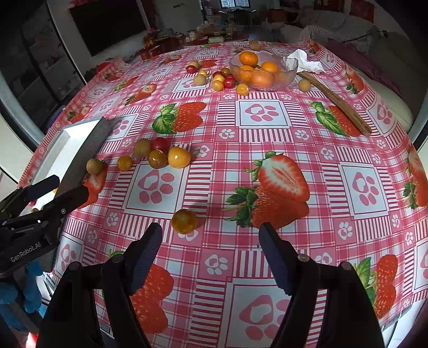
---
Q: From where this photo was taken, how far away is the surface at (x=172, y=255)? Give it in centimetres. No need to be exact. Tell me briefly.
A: About 14 centimetres from the camera.
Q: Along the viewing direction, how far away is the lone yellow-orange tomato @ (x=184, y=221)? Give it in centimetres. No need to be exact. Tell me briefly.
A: 13 centimetres from the camera.
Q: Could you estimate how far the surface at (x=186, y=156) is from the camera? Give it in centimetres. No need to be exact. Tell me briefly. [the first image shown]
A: Estimated at 17 centimetres.
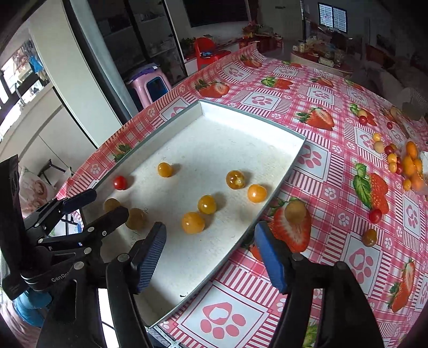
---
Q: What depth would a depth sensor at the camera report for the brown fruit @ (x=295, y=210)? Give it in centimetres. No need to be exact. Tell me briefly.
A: It's roughly 16 centimetres from the lens.
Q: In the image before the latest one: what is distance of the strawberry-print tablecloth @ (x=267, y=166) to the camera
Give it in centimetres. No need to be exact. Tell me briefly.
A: Close to 17 centimetres.
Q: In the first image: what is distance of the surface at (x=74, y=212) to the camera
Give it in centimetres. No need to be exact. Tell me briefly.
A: Close to 19 centimetres.
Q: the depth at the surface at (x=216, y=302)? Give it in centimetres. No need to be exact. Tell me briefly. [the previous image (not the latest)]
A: Its depth is about 11 centimetres.
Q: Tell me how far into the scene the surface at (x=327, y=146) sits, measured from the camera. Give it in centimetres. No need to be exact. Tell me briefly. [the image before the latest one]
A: The camera is 17 centimetres from the surface at (x=327, y=146).
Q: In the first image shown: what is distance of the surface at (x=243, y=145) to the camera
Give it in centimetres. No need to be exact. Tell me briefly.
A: Approximately 19 centimetres.
